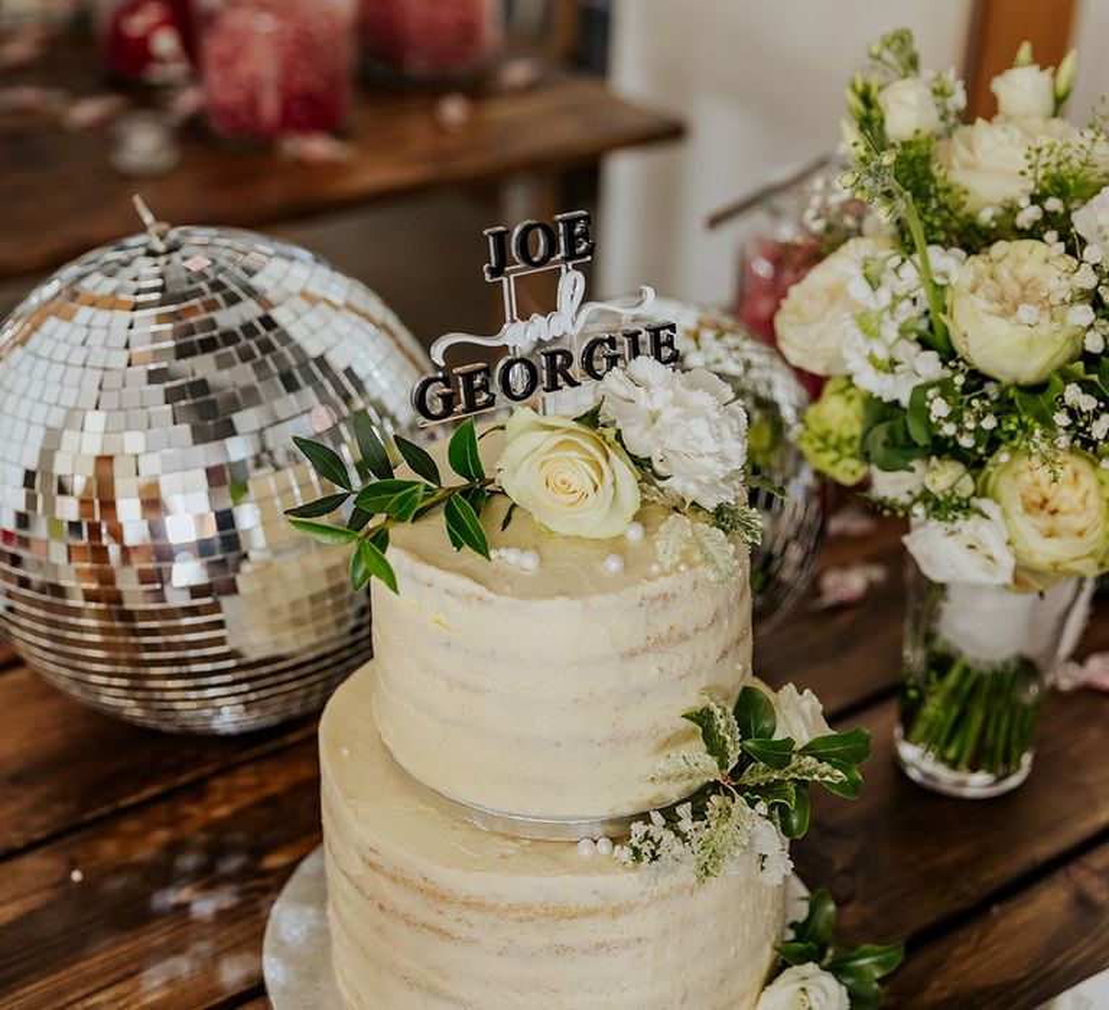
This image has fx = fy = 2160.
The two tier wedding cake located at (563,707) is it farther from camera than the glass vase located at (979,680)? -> No
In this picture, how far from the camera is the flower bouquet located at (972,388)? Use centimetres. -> Around 112.8 cm.
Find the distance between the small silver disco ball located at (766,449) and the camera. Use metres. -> 1.299 m or so.
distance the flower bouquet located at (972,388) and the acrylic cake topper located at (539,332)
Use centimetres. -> Looks like 24.6 cm.
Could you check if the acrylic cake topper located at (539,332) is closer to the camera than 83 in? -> Yes
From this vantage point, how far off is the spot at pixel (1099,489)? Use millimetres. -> It's roughly 1118 mm from the lens.
